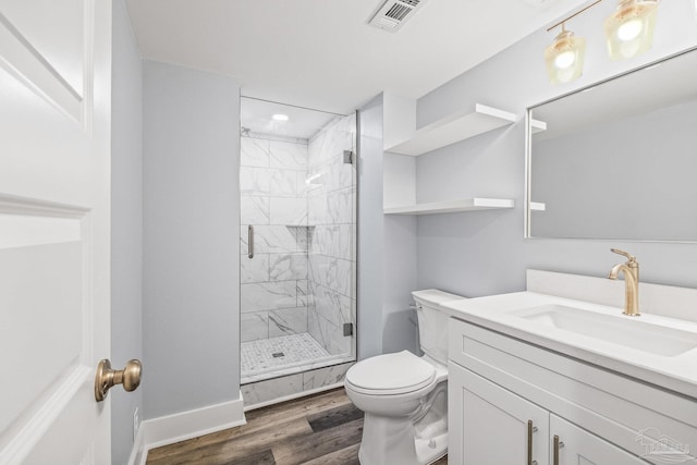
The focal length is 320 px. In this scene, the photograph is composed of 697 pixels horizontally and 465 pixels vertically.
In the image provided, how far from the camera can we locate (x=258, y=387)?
222 cm

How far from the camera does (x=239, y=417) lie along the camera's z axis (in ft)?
6.71

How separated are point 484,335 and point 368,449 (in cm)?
93

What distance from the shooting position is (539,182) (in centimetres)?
163

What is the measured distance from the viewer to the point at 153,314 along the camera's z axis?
1864mm

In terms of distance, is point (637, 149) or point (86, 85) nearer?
point (86, 85)

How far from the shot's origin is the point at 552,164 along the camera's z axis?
1.57 m

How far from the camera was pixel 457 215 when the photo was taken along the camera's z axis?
2.11 metres

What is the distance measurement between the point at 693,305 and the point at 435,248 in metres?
1.34

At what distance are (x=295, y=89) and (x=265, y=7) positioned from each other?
83cm

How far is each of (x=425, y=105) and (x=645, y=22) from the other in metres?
1.37

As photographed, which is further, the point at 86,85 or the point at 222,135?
the point at 222,135

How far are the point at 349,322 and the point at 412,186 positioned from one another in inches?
49.6

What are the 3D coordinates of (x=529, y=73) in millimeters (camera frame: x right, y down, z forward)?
(958, -840, 1671)

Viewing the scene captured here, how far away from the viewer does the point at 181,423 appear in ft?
6.24

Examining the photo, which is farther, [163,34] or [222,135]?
[222,135]

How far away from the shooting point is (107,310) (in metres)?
0.64

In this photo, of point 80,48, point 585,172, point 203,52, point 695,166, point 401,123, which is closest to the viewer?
point 80,48

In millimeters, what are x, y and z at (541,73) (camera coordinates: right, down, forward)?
(989, -813, 1618)

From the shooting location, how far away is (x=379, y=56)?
1.87 metres

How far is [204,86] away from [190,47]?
26cm

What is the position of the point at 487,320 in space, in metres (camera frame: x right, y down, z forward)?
(0.52, 0.33, 1.19)

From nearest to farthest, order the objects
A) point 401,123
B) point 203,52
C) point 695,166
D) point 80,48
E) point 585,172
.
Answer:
point 80,48 < point 695,166 < point 585,172 < point 203,52 < point 401,123
